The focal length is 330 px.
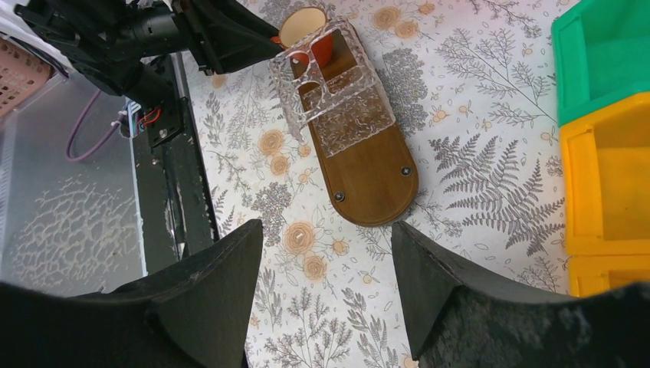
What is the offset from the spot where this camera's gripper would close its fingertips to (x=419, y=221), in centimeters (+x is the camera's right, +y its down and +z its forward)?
(9.9, 1.8, 20.7)

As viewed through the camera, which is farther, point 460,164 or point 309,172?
point 309,172

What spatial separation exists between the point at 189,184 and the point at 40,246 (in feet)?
1.11

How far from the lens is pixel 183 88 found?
0.58 meters

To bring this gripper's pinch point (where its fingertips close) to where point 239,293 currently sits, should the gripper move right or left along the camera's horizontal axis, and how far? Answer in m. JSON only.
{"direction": "left", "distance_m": 0.029}

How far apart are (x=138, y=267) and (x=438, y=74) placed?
49.1 centimetres

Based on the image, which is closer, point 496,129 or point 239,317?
point 239,317

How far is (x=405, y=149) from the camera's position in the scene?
359 millimetres

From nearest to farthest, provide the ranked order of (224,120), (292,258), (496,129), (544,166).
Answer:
(544,166)
(496,129)
(292,258)
(224,120)

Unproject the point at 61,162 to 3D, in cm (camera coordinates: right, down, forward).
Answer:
(-52.6, -4.9, 64.7)

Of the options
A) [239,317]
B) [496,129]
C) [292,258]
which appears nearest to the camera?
[239,317]

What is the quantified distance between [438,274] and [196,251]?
0.43m

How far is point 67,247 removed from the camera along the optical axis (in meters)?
0.56

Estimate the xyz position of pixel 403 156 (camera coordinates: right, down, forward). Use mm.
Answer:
(81, -34, 358)

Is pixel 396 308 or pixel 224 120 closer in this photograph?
pixel 396 308

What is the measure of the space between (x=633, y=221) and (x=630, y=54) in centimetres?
17.3

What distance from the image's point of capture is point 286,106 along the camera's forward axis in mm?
336

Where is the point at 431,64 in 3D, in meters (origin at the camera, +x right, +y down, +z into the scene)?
(0.129, -0.155, 0.412)

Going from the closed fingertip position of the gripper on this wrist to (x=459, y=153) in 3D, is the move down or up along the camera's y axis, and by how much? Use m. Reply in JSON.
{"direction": "up", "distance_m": 0.056}

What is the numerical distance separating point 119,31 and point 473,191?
0.43 m

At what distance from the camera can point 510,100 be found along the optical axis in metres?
0.36

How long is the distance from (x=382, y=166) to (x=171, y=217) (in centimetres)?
32.4

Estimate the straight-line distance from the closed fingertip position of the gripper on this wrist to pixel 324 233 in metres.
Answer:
0.25

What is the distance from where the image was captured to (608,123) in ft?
0.89

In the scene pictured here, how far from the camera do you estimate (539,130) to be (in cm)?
34.0

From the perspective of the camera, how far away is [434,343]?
89 mm

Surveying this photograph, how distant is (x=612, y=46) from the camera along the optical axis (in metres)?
0.34
